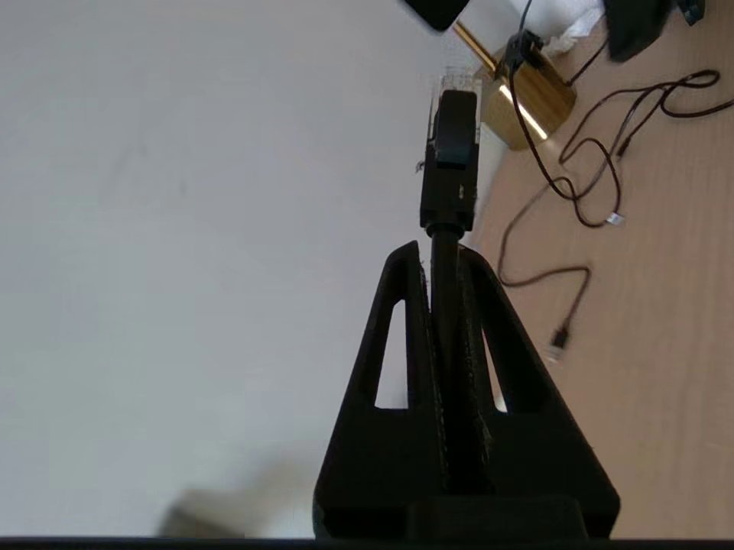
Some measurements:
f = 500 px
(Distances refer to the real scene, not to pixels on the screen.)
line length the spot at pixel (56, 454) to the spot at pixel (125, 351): 9.4 cm.
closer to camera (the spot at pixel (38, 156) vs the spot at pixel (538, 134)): The spot at pixel (38, 156).
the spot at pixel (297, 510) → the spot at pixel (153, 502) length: 13.9 cm.
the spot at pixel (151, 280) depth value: 46.7 cm.
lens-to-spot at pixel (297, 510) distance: 50.2 cm.
